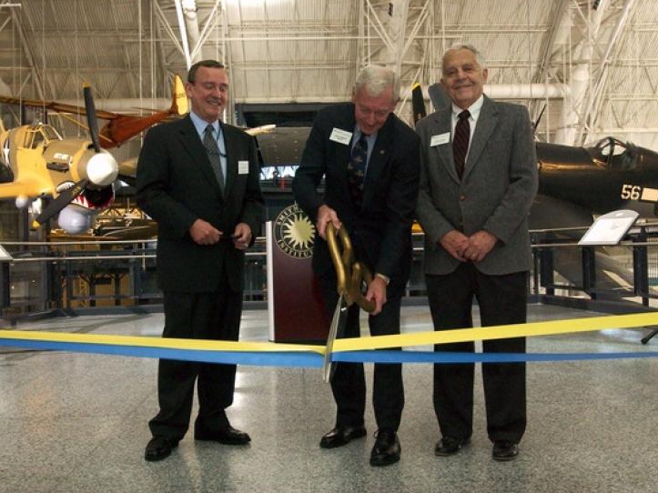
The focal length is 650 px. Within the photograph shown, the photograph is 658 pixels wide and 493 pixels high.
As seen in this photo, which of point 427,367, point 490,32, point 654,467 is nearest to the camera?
point 654,467

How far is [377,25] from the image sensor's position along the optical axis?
16977 mm

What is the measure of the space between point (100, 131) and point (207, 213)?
10564mm

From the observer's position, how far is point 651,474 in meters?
2.05

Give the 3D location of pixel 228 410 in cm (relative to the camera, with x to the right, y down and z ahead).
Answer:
(-48, 79, 314)

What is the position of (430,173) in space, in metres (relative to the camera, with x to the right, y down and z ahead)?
(0.39, -0.28, 2.51)

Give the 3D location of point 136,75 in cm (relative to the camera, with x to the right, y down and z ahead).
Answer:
(-608, -540, 2062)

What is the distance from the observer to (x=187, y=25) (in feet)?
50.1

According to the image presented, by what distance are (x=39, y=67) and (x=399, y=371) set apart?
67.3 ft

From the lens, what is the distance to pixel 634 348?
4.65 m

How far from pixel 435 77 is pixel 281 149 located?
9.04 metres

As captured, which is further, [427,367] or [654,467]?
[427,367]

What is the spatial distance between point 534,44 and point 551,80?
3.93 ft

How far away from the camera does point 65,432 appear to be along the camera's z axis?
276cm

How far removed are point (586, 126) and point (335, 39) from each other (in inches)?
297

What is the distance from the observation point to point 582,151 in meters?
8.50

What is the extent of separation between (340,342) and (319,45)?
18631mm

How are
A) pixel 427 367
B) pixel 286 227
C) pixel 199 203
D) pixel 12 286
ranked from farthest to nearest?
1. pixel 12 286
2. pixel 286 227
3. pixel 427 367
4. pixel 199 203

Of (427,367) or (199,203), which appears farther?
(427,367)

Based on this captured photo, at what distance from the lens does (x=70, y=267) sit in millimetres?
8349

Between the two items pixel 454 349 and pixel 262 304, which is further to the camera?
pixel 262 304

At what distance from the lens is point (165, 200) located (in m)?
2.44

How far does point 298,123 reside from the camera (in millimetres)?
21616
